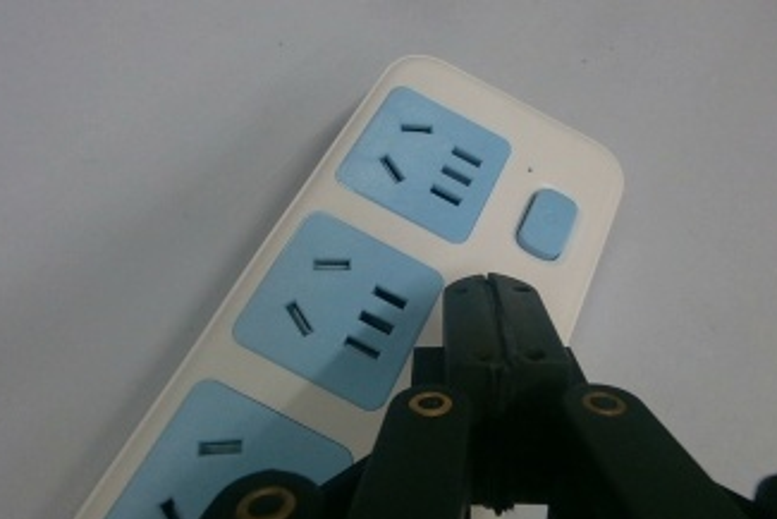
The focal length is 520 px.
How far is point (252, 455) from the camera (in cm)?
9.7
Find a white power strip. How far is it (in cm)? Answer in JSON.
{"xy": [326, 324], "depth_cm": 10.8}
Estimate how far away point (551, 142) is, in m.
0.136
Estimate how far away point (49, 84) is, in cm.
14.6
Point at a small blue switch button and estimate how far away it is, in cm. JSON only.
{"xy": [548, 223], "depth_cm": 12.5}
